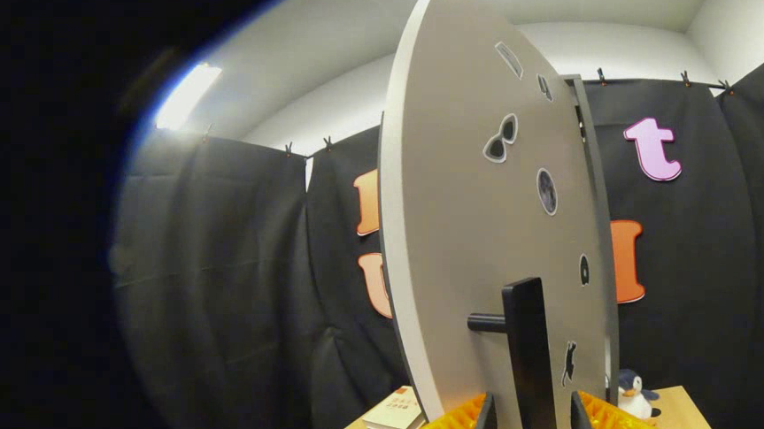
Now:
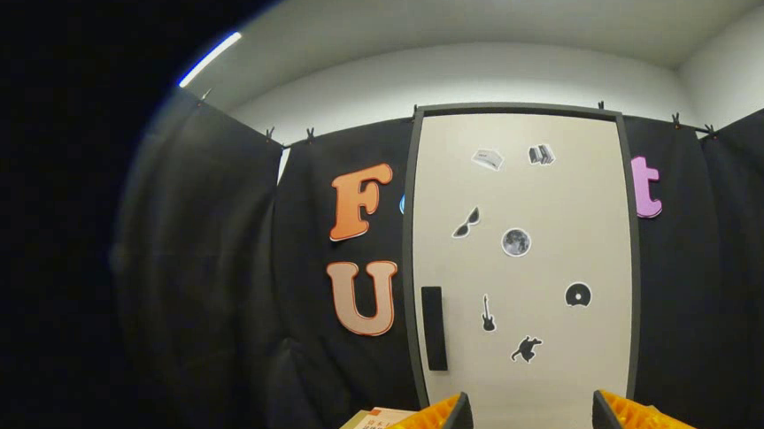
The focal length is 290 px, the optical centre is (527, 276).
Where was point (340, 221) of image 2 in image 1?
[364, 217]
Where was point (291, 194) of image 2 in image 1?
[320, 198]
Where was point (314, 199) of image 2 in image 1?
[340, 200]
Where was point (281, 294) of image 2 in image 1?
[319, 289]
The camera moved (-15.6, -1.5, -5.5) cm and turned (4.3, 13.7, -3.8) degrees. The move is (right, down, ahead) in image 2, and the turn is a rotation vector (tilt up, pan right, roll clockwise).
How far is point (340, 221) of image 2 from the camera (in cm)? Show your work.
Same point in image 1: (364, 217)
Lens distortion: too large to triangulate
Depth ~ 88.9 cm
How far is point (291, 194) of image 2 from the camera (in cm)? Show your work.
Same point in image 1: (320, 198)
Lens distortion: too large to triangulate
Depth ~ 87.1 cm
